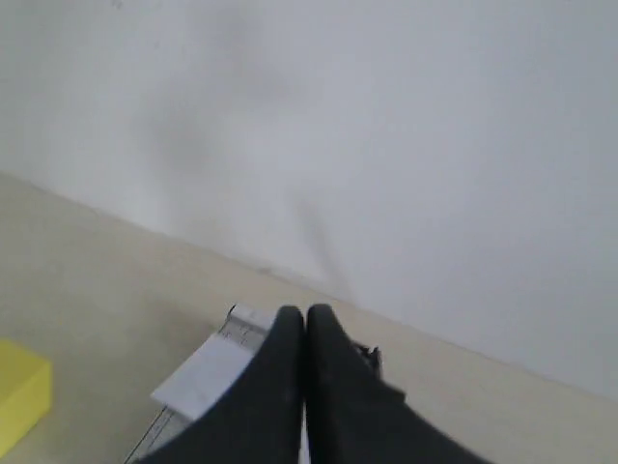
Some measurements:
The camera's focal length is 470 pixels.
Input: Could you estimate how far pixel 46,222 is from the camera? Reply in plain English.
Output: About 73.6 centimetres.
Input: Judge whether pixel 472,41 lies more than 90 centimetres away from the camera. Yes or no?
Output: no
Input: i need the depth for pixel 463,205
Reply in plain English.
Output: Pixel 463,205 sits about 58.8 centimetres away.
Input: Estimate the camera's range to pixel 490,439. Reply in plain English.
Output: Close to 54.2 centimetres.
